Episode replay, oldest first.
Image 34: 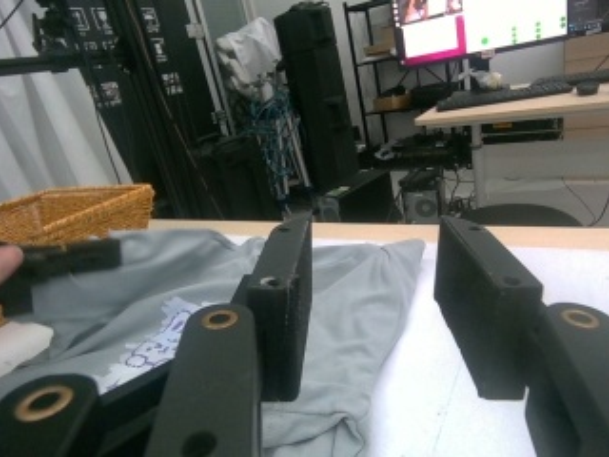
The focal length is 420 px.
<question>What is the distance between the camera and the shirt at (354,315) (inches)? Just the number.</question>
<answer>12.5</answer>
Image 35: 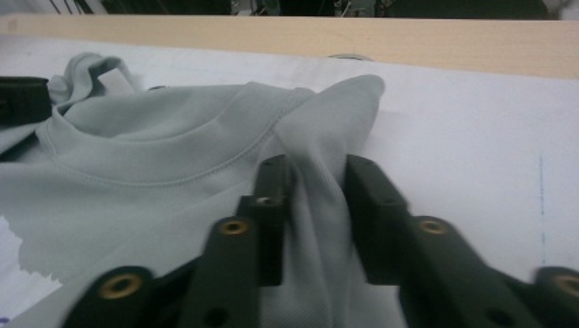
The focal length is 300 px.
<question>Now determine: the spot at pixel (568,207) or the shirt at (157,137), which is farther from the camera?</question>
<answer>shirt at (157,137)</answer>
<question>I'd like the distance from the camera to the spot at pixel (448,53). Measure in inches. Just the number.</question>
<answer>7.0</answer>
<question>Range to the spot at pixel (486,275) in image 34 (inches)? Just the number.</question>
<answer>3.0</answer>
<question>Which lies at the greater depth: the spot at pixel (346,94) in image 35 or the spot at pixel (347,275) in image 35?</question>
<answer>spot at pixel (346,94) in image 35</answer>
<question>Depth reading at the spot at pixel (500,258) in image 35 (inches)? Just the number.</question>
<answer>3.6</answer>
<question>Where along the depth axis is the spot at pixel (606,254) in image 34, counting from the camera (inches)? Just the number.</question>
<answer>13.5</answer>
